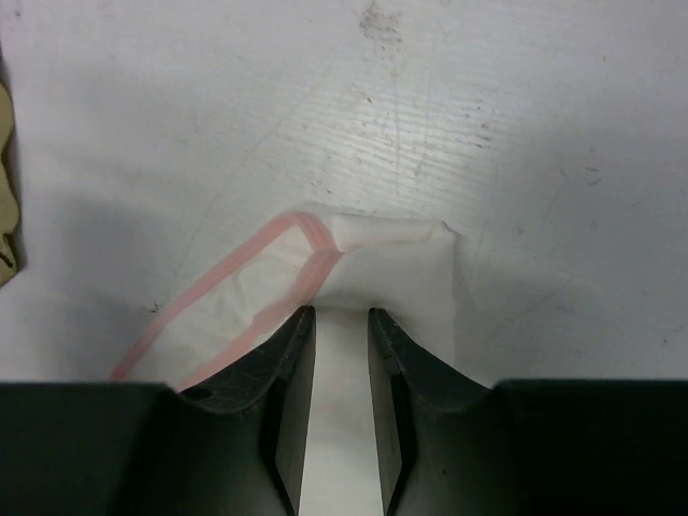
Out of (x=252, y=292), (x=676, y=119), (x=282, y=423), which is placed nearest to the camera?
(x=282, y=423)

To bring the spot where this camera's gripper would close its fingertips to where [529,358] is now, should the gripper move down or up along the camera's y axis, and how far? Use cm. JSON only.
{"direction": "down", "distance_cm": 2.0}

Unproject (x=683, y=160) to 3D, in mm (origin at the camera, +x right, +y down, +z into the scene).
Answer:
(108, -30, 132)

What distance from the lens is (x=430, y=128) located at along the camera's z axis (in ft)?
0.514

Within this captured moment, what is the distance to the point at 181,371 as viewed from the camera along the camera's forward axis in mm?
219

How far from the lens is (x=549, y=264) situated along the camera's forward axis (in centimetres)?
15.1

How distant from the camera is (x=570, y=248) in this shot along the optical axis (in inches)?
5.81

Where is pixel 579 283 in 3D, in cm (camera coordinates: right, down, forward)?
(8.4, 0.9, 14.8)

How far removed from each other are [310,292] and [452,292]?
58mm

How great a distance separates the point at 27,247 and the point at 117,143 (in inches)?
3.76

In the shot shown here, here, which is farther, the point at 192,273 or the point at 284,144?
the point at 192,273

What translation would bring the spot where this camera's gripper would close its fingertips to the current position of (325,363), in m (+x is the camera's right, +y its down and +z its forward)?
(-0.004, 0.027, 0.030)

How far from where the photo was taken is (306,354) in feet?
0.400

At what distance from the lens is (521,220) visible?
0.496ft

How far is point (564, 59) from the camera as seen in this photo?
137 millimetres

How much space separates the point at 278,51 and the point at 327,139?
4.0 centimetres

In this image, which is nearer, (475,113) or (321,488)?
(475,113)

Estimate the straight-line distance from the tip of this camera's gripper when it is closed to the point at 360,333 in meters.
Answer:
0.032

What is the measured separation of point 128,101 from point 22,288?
139 mm

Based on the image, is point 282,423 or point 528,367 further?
point 528,367

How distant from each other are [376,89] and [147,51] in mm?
110

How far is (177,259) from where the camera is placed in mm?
208

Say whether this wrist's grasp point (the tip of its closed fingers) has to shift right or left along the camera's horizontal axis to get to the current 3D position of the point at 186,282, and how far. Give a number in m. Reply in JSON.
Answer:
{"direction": "left", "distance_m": 0.074}

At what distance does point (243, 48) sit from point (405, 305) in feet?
0.409

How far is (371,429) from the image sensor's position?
185 mm

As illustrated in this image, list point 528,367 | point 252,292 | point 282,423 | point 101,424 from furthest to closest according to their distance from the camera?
point 252,292 > point 528,367 > point 282,423 > point 101,424

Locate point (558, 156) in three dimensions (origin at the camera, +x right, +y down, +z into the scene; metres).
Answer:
(0.074, -0.034, 0.144)
